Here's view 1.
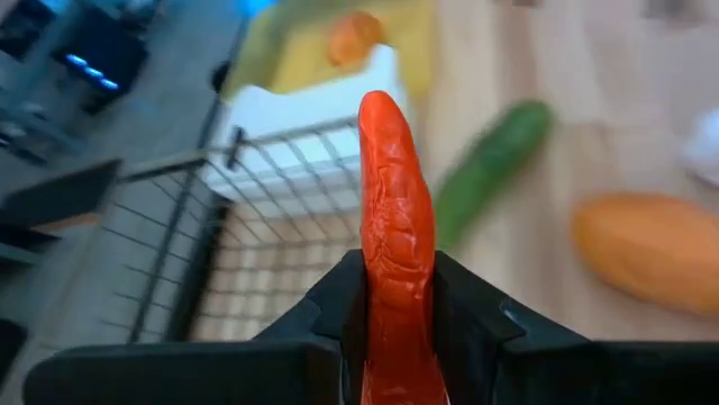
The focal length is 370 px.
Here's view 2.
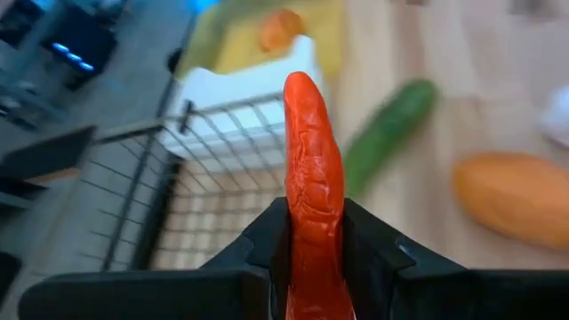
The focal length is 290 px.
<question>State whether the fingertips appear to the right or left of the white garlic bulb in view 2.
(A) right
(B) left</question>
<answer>(B)</answer>
